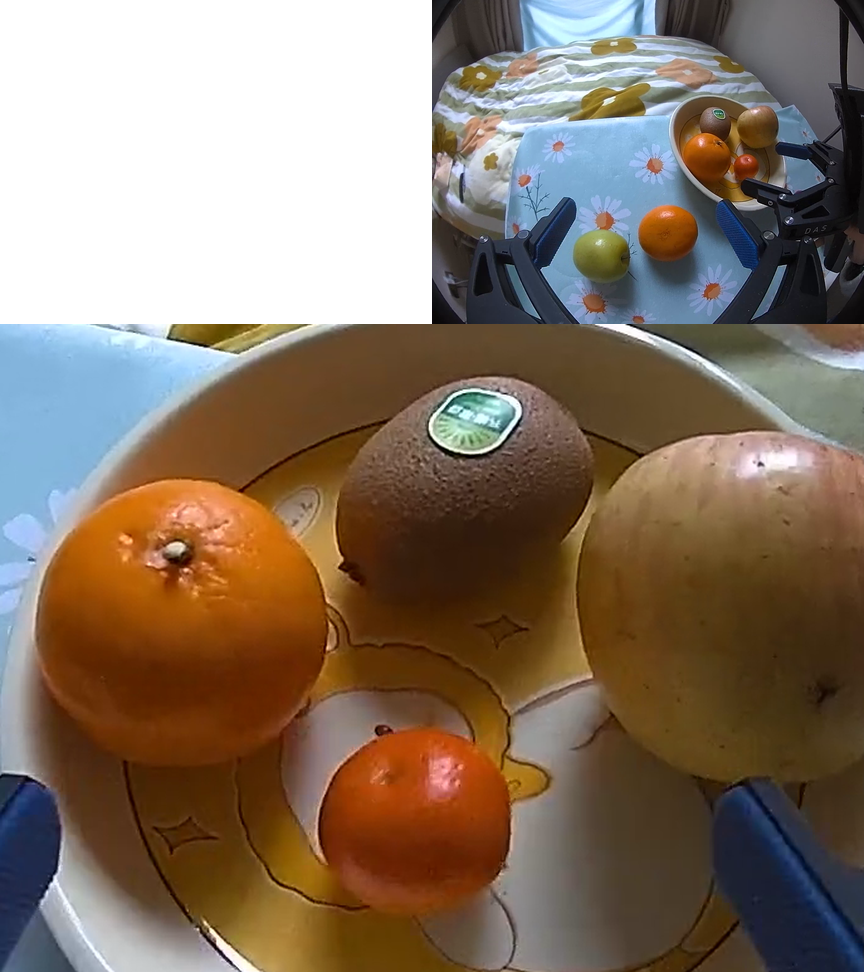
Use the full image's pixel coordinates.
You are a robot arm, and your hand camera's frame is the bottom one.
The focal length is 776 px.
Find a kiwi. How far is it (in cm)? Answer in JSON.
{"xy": [461, 486], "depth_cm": 16.1}
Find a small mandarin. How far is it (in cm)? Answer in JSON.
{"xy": [417, 818], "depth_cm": 12.8}
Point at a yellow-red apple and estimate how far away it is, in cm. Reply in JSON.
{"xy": [758, 602], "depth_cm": 10.9}
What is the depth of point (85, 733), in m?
0.16
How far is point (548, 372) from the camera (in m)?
0.20
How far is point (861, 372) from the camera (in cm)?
46.5
